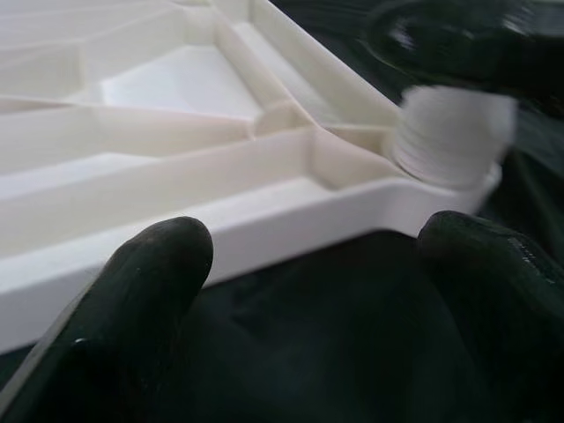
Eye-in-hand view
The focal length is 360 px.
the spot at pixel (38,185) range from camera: 6.9 inches
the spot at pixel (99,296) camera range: 2.4 inches
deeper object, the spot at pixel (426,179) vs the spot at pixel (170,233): the spot at pixel (426,179)
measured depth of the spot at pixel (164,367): 2.8 inches
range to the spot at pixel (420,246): 3.9 inches
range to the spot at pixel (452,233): 3.4 inches
